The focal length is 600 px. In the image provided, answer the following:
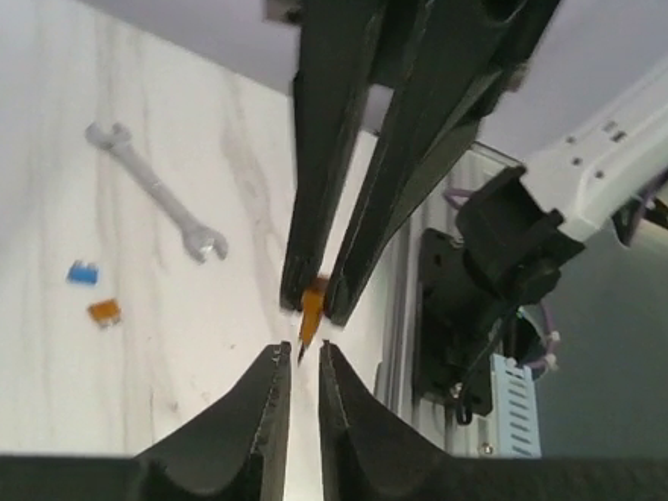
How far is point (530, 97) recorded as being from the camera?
733 millimetres

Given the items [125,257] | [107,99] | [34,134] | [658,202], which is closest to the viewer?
[125,257]

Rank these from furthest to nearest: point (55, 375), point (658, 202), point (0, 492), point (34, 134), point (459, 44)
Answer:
point (658, 202) → point (34, 134) → point (55, 375) → point (459, 44) → point (0, 492)

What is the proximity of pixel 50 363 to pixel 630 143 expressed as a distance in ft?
1.329

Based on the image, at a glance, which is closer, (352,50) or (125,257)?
(352,50)

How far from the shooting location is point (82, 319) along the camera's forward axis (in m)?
0.391

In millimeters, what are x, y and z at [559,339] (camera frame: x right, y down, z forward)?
(223, 88, 595)

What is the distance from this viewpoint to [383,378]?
0.474 m

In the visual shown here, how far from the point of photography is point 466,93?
13.1 centimetres

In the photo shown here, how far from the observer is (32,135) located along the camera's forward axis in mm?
478

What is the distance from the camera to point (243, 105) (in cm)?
62.7

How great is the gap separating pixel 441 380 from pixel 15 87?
1.442ft

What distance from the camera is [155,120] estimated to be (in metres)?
0.553

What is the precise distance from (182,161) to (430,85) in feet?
1.420

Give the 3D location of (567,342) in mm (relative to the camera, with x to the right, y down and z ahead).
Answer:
(231, 92, 597)

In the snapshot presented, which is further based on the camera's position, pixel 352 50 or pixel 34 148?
pixel 34 148

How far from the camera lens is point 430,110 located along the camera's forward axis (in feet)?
0.434

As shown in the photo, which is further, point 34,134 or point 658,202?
point 658,202

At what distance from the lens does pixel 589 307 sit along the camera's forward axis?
65.1cm

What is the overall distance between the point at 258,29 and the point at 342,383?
24.16 inches

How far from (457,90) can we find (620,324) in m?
0.611

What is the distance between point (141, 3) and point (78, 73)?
0.146 metres

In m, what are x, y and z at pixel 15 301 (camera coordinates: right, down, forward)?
(-0.210, 0.033, 0.379)
